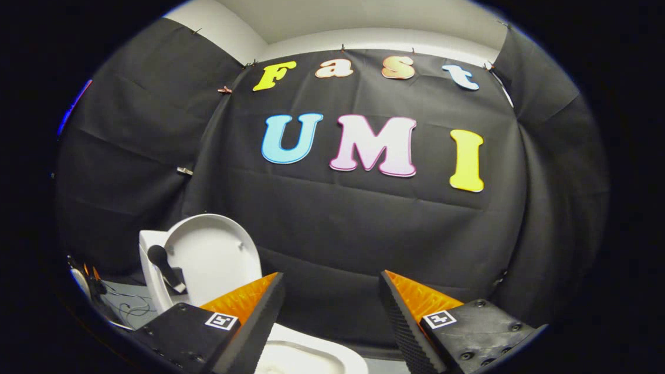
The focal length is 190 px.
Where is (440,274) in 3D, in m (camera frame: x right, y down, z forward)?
(0.425, 0.387, 0.596)

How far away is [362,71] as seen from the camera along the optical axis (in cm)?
101.4

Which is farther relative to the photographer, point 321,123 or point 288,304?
point 321,123

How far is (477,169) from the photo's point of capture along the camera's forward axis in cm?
67.0

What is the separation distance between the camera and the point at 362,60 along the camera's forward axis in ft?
3.48

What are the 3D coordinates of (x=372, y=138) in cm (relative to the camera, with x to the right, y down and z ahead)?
(17.9, -25.8, 84.0)

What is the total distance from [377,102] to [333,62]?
619 mm

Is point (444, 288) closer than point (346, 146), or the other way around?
point (444, 288)

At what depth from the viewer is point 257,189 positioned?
92.7 centimetres

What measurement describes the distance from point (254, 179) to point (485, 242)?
1150mm

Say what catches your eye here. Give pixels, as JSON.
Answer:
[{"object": "white toilet lid", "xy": [214, 253]}, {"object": "white tank", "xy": [151, 265]}]

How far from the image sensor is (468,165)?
68.9cm

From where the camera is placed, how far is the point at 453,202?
66.8 cm

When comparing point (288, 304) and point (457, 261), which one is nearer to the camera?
point (457, 261)

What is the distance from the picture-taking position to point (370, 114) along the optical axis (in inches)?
34.79

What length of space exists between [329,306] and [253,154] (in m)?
0.97

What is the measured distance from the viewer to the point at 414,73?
0.92m

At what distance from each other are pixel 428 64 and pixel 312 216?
1.33m
